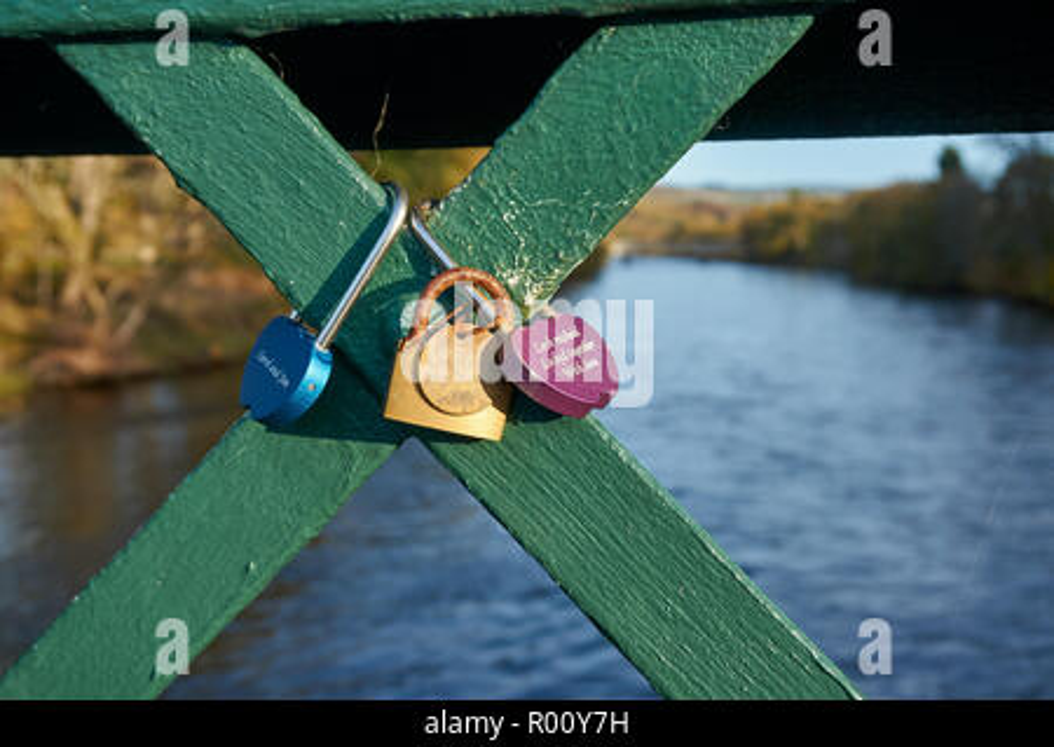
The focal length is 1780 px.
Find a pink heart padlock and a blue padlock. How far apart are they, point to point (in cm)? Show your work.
Pink heart padlock: at (560, 364), depth ≈ 56.6 cm
Blue padlock: at (300, 352), depth ≈ 57.7 cm
Gap across the image ≈ 8.4 cm
Depth gap = 57.7 - 56.6 = 1.1 cm
Straight-line distance = √(gap across the image² + depth gap²) = √(8.4² + 1.1²) = 8.5 cm
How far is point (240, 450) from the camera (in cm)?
58.4
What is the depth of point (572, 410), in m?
0.560
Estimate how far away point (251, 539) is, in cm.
58.3
